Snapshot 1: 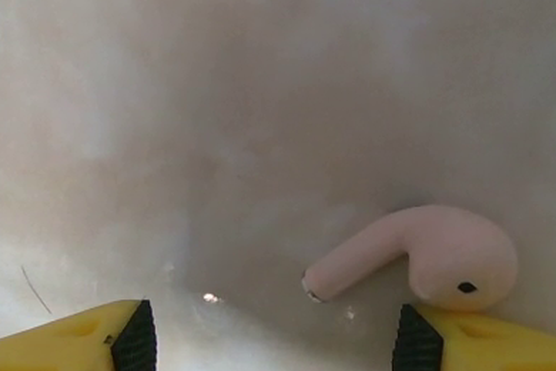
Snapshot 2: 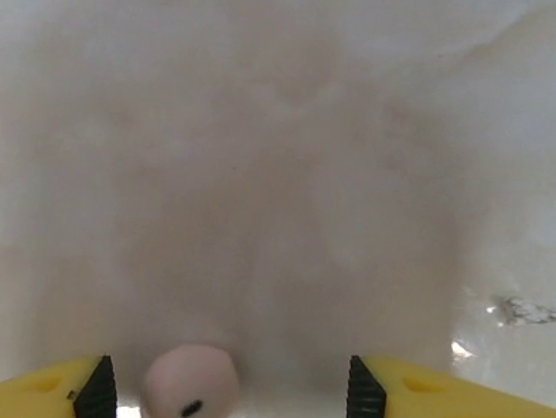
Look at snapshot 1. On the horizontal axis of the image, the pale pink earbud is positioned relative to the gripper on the right.
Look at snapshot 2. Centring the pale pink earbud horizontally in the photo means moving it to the right.
